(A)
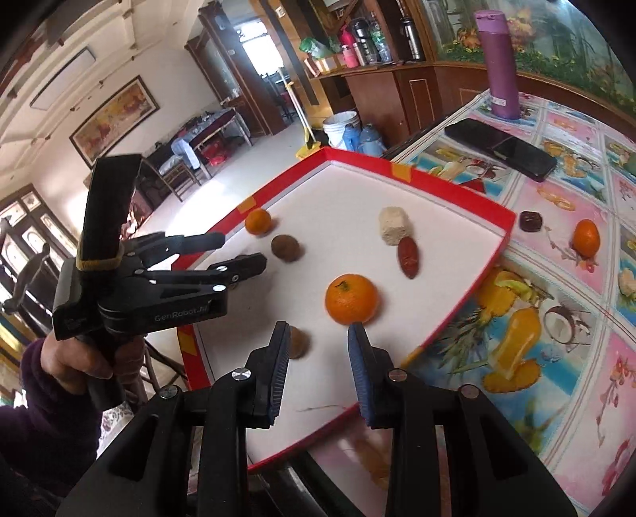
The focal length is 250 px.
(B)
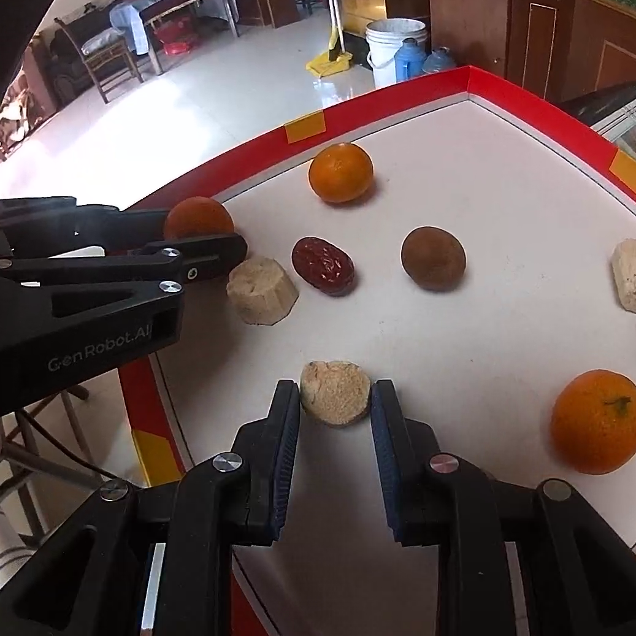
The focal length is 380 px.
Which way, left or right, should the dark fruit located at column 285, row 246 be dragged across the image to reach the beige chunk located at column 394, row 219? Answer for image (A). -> right
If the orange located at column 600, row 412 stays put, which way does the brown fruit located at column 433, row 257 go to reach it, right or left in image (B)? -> right
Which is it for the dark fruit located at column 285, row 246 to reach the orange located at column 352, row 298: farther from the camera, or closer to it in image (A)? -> closer
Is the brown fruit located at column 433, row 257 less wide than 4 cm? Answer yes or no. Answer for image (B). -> yes
